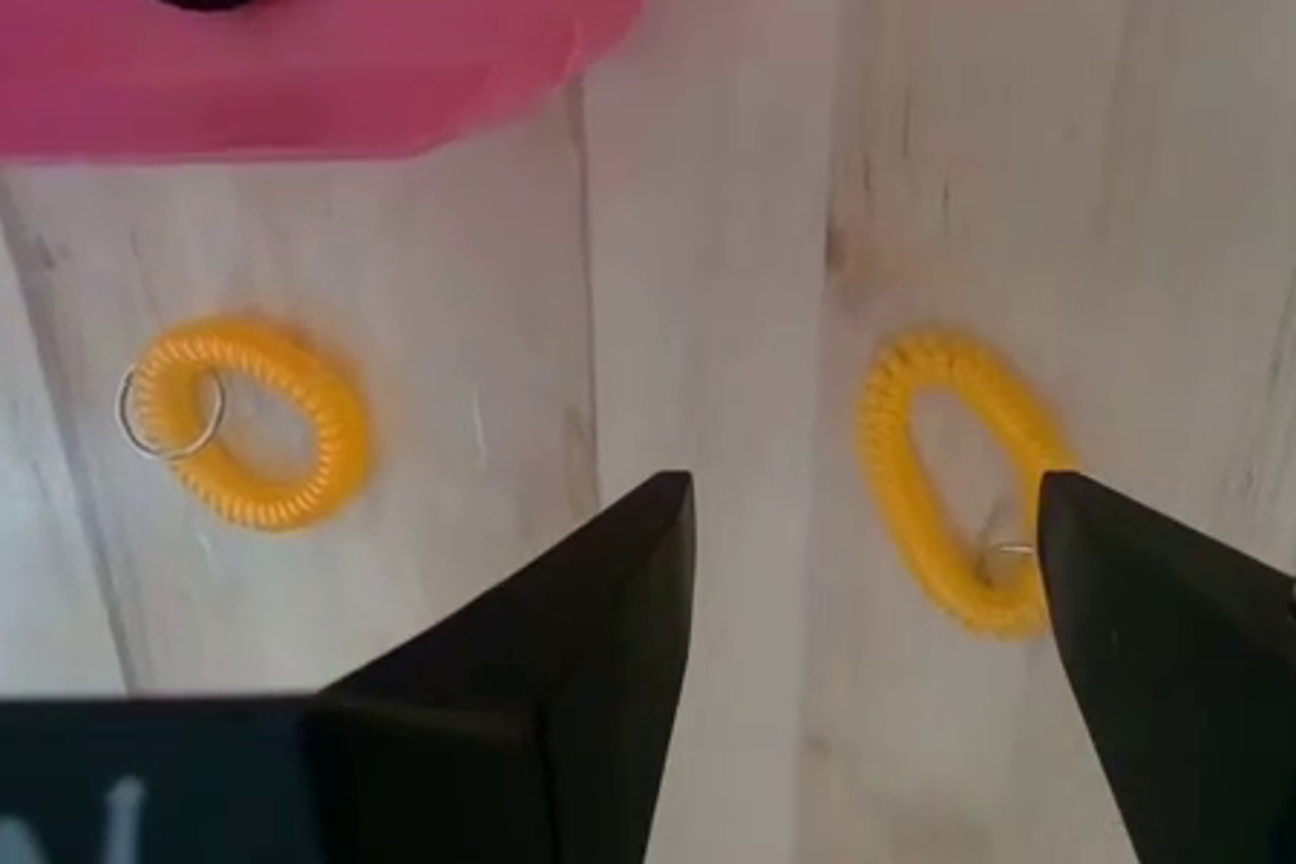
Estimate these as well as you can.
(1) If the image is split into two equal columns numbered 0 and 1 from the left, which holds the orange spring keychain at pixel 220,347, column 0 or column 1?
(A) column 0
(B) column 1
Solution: (A) column 0
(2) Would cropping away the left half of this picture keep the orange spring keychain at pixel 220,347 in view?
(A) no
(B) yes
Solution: (A) no
